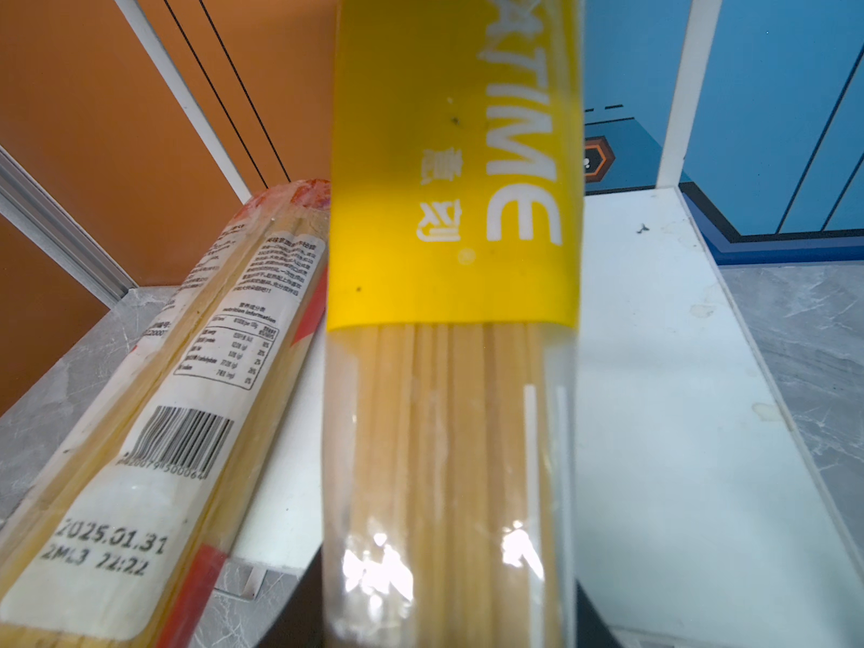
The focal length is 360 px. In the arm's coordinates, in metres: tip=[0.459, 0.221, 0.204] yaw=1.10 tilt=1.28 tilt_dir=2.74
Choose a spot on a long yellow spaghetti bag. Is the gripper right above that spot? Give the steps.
Long yellow spaghetti bag: pixel (103, 572)
Going straight down, the gripper lands at: (464, 552)
Gap right in the image ≈ -0.095 m
Gap up in the image ≈ -0.008 m
Image right, in the arm's axes = (cos(yaw), sin(yaw)) = (cos(1.10), sin(1.10)) = (0.454, 0.891)
Image up, in the arm's axes = (-sin(yaw), cos(yaw)) = (-0.891, 0.454)
Move = gap right · image right + gap up · image up = -0.095 · (0.454, 0.891) + (-0.008) · (-0.891, 0.454) = (-0.036, -0.088) m
Goal = tip + move = (0.459, 0.221) + (-0.036, -0.088) = (0.423, 0.133) m
Distance to move = √((-0.036)² + (-0.088)²) = 0.095 m
Lined up (within 0.02 m)? 0.095 ≥ 0.02, so no
